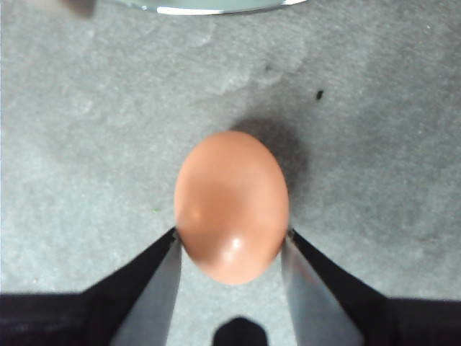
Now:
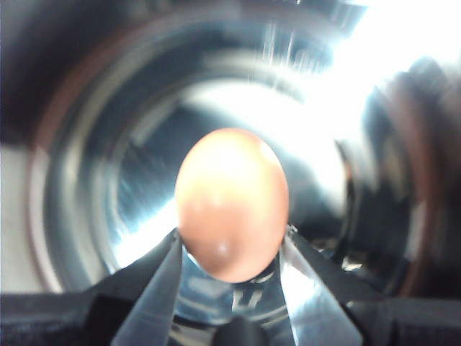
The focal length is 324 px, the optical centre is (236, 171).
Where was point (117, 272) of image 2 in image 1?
on the gripper
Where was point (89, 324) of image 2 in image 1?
on the gripper
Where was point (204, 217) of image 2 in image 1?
moved
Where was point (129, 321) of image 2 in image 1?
on the gripper
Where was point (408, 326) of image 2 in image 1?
on the gripper
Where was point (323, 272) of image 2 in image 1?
on the gripper
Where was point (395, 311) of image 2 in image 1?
on the gripper
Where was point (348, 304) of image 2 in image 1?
on the gripper
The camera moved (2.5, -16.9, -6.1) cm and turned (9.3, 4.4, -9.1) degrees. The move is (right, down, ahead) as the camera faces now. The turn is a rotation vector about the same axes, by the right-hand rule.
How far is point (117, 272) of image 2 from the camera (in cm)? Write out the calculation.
In image 1: it moves with the camera, so can't triangulate
Depth ~ 7.9 cm
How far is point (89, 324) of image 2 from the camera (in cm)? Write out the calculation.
In image 1: it moves with the camera, so can't triangulate
Depth ~ 5.3 cm
